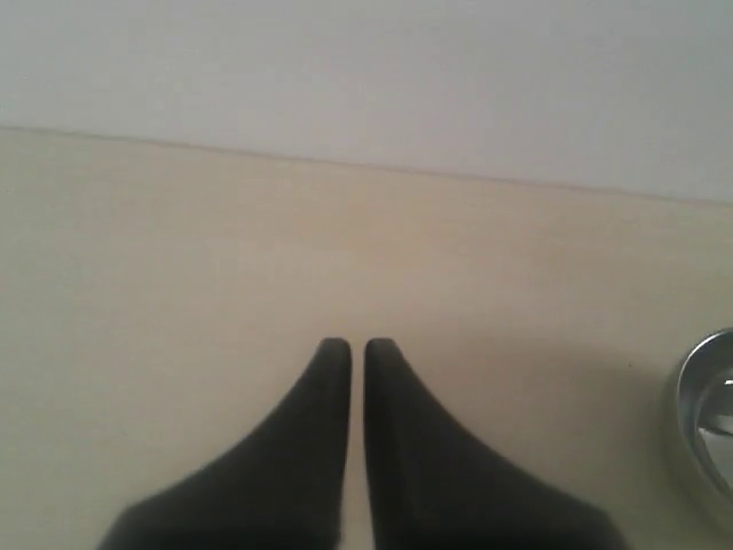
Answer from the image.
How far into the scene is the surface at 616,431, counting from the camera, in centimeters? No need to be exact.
37 cm
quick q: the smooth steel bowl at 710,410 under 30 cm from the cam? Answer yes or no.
No
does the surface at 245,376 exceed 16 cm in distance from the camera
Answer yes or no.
Yes
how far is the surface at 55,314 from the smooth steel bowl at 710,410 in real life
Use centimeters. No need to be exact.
46 cm
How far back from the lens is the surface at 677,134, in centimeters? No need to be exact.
46 cm
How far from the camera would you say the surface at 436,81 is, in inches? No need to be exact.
17 in
